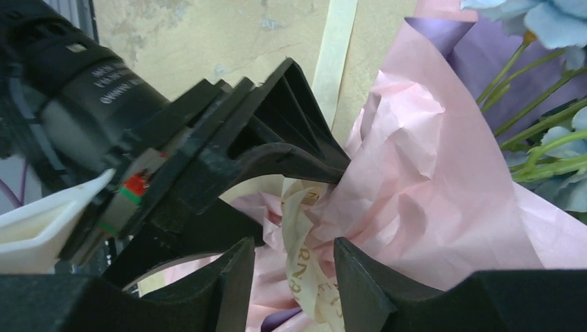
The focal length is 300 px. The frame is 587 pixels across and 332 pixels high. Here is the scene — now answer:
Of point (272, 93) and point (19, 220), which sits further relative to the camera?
point (272, 93)

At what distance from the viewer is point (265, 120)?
0.14 metres

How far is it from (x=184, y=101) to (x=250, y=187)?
0.16m

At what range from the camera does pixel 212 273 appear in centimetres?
9.2

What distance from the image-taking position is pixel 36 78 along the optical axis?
0.11 m

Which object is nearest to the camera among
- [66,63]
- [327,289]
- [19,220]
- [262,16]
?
[19,220]

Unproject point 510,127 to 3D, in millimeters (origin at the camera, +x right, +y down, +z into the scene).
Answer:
(128, -25, 179)

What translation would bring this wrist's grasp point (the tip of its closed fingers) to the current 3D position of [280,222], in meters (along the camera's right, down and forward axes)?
(-0.011, 0.002, 0.073)

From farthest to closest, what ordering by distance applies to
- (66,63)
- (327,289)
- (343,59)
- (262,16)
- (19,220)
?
(262,16), (343,59), (327,289), (66,63), (19,220)

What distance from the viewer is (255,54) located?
0.29m

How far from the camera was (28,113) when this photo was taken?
11.1cm

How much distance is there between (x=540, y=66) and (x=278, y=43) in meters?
0.20

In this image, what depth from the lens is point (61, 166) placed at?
4.74 inches

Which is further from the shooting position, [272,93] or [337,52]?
[337,52]

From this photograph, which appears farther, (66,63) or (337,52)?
(337,52)

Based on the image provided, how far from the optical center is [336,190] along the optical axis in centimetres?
16.1

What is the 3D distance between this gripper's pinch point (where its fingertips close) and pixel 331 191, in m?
0.04

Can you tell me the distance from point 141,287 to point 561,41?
0.39 meters

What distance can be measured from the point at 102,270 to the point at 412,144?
1.286 feet

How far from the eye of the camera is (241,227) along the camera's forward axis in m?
0.22

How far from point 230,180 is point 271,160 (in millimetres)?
31

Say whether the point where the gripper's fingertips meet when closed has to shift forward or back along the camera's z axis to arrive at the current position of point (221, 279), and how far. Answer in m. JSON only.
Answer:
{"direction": "back", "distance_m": 0.061}

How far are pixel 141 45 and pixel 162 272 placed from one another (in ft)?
0.92

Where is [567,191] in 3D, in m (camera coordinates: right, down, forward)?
(0.121, 0.010, 0.133)

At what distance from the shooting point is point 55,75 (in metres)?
0.11

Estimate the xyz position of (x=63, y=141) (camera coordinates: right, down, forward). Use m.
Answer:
(-0.091, -0.011, 0.115)

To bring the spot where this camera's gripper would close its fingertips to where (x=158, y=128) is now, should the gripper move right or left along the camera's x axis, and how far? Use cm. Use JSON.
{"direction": "left", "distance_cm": 4.7}
